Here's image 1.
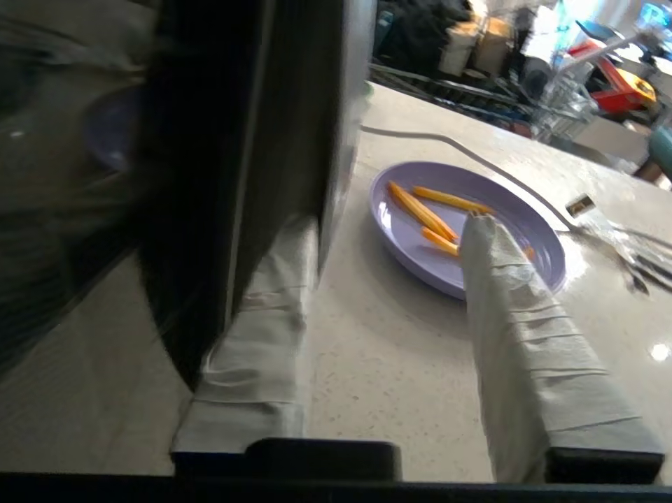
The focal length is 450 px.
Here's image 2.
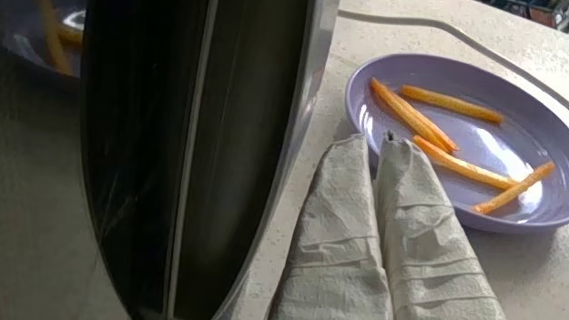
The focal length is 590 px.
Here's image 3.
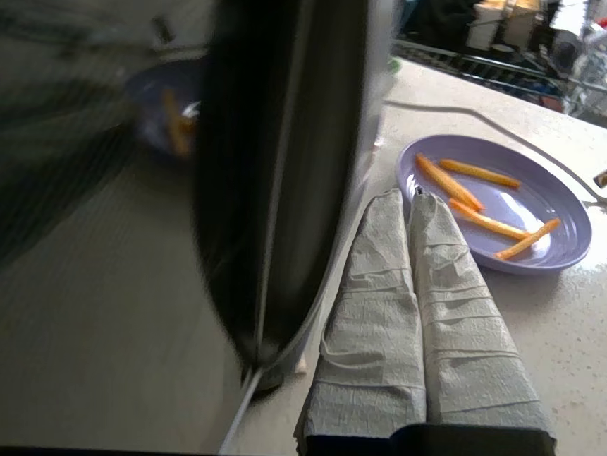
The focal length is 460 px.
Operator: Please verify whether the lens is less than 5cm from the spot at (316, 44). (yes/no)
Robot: no
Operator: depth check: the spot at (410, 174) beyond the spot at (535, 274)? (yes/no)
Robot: yes
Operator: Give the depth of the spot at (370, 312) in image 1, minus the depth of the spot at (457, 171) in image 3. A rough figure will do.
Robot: -14cm
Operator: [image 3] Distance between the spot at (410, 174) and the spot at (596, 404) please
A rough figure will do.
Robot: 26cm
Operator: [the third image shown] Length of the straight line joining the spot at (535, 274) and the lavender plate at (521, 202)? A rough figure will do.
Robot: 11cm
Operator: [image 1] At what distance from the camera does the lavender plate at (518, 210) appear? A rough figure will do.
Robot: 49cm
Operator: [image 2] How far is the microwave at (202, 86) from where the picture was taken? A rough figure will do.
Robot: 14cm
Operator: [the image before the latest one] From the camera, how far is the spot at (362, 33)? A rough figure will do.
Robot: 58cm
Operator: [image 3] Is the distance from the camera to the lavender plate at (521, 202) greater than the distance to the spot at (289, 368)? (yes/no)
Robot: yes
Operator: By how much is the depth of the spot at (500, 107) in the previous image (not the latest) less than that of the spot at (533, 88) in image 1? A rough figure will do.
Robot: 54cm
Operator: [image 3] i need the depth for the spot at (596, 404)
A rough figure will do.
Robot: 30cm
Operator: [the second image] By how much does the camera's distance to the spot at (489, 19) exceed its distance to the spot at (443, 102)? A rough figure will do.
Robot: 18cm
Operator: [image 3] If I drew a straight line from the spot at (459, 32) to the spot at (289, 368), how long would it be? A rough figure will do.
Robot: 105cm
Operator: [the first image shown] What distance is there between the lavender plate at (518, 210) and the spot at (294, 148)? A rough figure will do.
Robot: 42cm
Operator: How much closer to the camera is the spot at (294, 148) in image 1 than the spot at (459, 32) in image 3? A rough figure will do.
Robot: 95cm
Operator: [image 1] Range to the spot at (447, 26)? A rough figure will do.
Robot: 109cm
